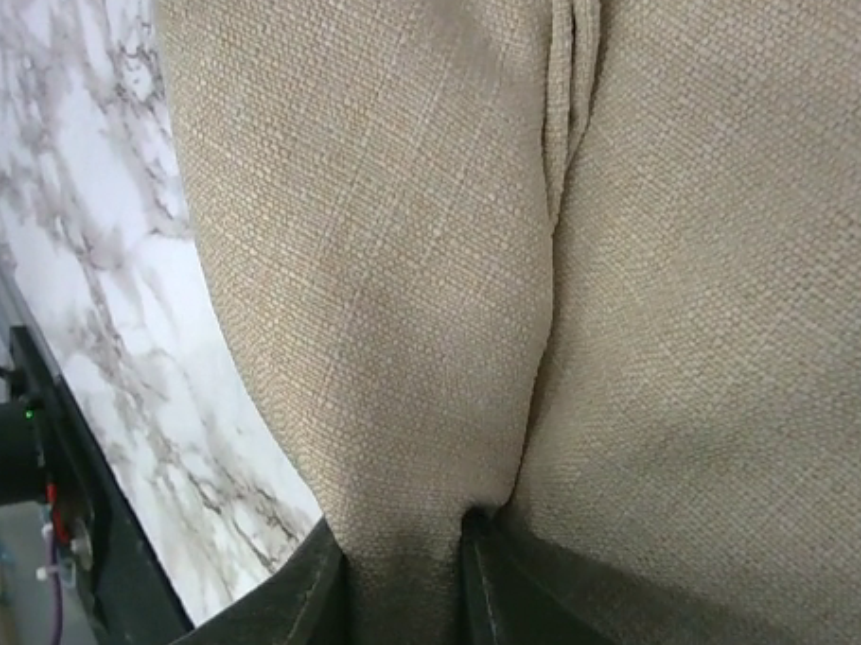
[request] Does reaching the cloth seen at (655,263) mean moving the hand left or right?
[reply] right
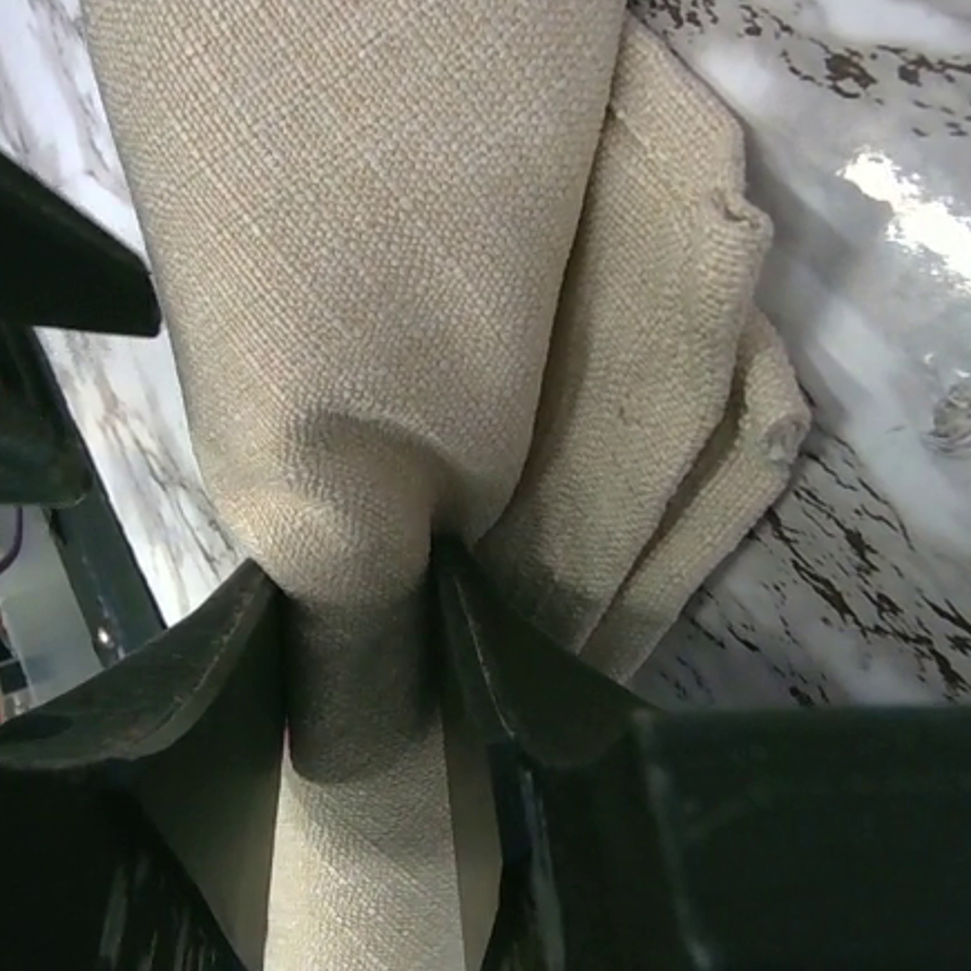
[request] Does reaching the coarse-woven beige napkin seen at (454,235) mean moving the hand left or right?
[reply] right
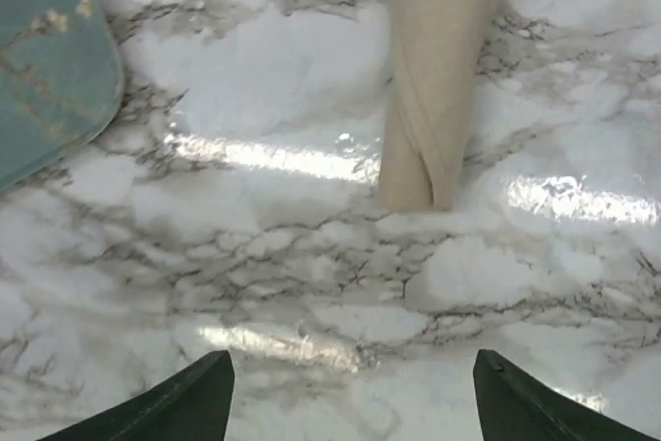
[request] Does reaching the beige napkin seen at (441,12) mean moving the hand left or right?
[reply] right
